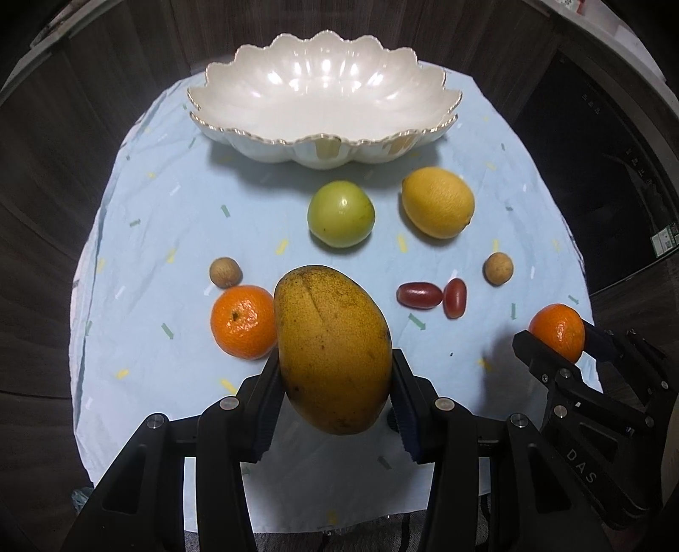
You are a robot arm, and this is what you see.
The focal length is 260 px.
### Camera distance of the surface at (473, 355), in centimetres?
18 cm

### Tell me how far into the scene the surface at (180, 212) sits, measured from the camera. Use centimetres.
20 cm

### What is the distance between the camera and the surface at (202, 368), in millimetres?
164 mm

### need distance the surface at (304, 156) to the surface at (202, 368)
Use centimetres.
17 cm

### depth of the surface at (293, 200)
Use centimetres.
21 cm

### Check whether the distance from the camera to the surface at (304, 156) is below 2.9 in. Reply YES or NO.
NO

